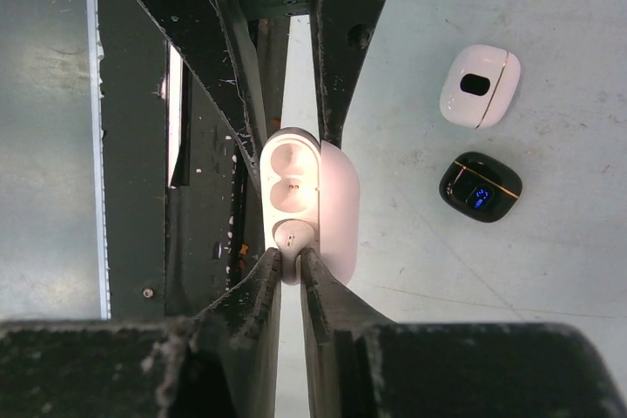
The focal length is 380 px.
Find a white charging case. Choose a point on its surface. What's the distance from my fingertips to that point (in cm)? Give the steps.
Where the fingertips would meet: pixel (289, 254), depth: about 14.9 cm
White charging case: pixel (479, 89), depth: about 24.8 cm
Ahead = object depth - fingertip depth = 24.8 - 14.9 = 9.9 cm
Right of the fingertips: about 12.6 cm
Down from the fingertips: about -9.8 cm
Total distance = sqrt(ahead^2 + right^2 + down^2) = sqrt(9.9^2 + 12.6^2 + (-9.8)^2) = 18.8 cm
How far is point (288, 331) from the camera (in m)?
0.348
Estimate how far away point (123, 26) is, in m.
0.293
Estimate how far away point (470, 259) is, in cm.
30.3
